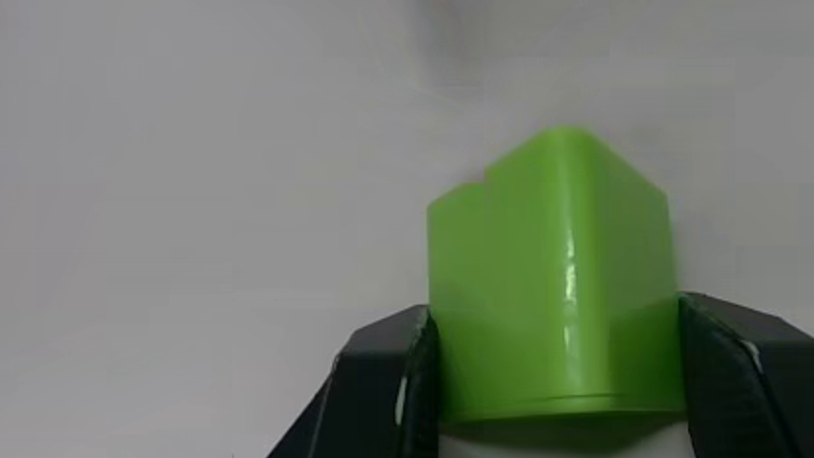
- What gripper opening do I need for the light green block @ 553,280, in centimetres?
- 3.0 cm
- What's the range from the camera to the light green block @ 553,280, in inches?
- 3.2 in
